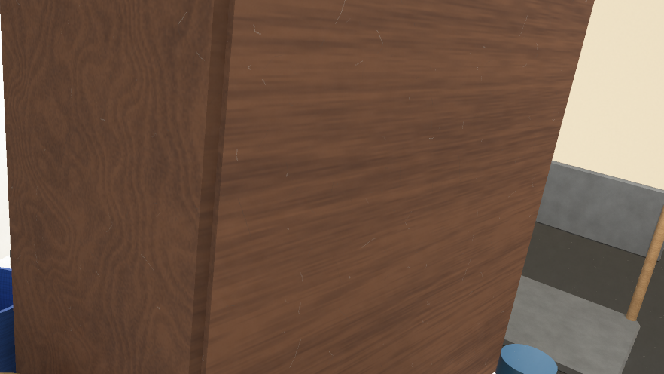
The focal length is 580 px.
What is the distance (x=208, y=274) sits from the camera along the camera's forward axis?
25.9cm

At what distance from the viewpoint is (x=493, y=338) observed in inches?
21.64

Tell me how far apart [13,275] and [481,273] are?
35.8cm

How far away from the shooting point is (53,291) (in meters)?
0.370

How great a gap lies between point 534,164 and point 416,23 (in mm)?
232

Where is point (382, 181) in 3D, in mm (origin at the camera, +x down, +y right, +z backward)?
(-3, 28, -330)

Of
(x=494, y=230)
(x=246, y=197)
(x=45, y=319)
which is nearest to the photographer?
(x=246, y=197)

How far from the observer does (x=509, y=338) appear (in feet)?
4.925

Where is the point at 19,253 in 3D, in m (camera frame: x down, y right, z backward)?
(0.046, -0.218, -0.403)

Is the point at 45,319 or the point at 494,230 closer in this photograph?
the point at 45,319

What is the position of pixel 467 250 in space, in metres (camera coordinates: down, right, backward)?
(0.049, 0.104, -0.444)

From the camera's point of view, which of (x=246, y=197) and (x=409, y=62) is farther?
(x=409, y=62)

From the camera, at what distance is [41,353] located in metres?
0.402

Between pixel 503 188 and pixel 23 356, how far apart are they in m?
0.385

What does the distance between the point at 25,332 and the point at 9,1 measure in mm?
229

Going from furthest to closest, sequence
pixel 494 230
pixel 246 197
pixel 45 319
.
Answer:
pixel 494 230 → pixel 45 319 → pixel 246 197

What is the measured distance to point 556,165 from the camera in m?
1.736

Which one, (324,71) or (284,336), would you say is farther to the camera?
(284,336)

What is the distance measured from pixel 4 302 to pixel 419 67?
414 mm

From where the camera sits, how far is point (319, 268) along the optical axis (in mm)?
312

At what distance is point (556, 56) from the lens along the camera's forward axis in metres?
0.452

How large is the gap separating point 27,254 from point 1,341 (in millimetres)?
98

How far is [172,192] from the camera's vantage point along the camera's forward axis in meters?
0.256
